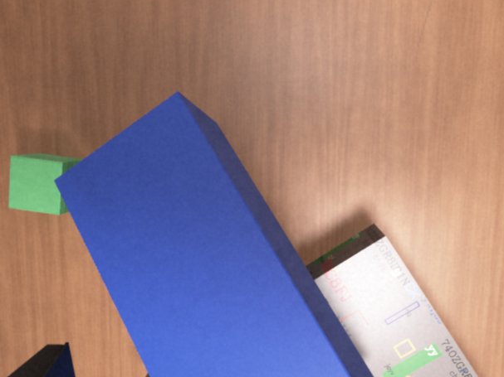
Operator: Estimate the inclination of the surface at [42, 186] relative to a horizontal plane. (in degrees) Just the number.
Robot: 0
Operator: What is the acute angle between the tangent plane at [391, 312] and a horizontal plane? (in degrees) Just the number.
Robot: 0
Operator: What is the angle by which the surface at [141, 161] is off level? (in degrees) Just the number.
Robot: 17
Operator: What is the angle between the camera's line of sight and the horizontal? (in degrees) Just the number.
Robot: 81
